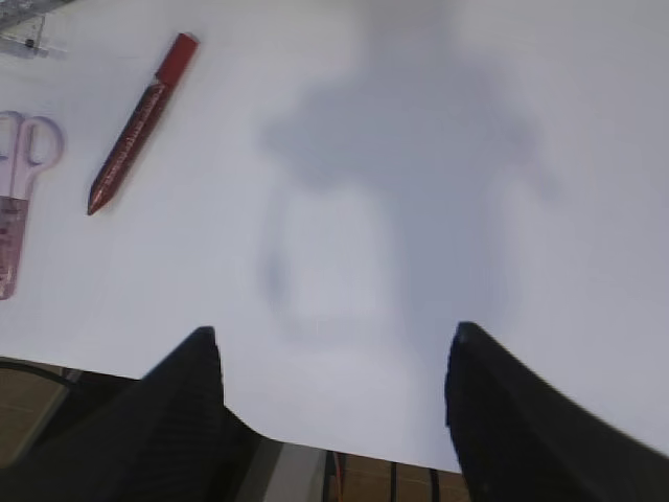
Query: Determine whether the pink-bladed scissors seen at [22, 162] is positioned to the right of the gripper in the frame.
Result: no
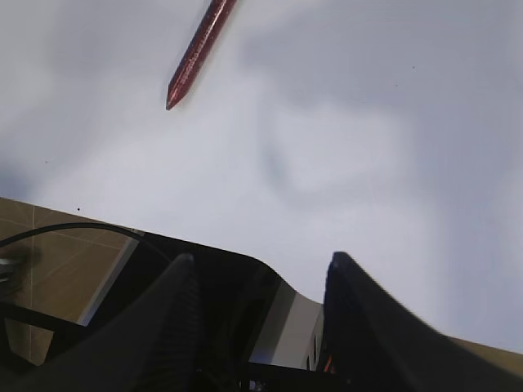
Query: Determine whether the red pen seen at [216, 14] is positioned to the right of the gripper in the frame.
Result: no
